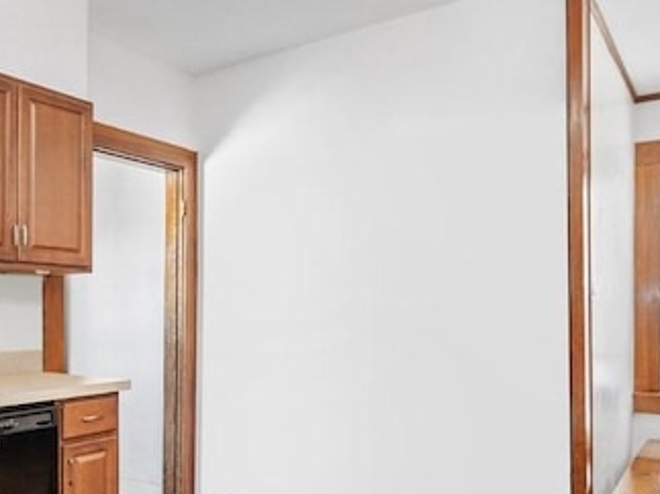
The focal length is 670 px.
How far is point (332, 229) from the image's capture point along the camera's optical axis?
11.8 ft

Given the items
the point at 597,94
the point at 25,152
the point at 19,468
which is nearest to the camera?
the point at 19,468

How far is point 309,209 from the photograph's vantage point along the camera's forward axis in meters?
3.69

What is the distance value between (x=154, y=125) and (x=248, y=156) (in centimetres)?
57

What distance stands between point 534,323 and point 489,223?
492 mm

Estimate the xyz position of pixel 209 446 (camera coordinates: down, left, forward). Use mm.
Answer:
(1202, 731, 3930)

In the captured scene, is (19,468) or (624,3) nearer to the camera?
(19,468)

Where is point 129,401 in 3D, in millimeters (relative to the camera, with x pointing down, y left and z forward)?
(1001, 1301, 4197)

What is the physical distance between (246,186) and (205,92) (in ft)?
2.27

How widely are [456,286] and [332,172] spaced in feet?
3.01

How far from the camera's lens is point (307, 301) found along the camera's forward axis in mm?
3654

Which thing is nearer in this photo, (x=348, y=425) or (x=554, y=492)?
(x=554, y=492)

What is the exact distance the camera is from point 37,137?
9.06 feet

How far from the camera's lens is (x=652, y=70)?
4.25 metres

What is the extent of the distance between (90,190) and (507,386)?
2.07 m

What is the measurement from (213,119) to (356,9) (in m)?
1.16

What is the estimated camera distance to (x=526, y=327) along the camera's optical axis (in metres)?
3.05

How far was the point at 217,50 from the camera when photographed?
383 centimetres

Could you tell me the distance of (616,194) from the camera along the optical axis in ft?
12.9

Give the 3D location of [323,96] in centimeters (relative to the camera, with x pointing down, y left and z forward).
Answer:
(-80, 5, 370)

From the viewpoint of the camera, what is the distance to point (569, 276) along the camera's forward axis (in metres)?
2.96

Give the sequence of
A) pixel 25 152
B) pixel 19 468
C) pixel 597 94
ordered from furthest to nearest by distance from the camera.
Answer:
pixel 597 94 > pixel 25 152 > pixel 19 468
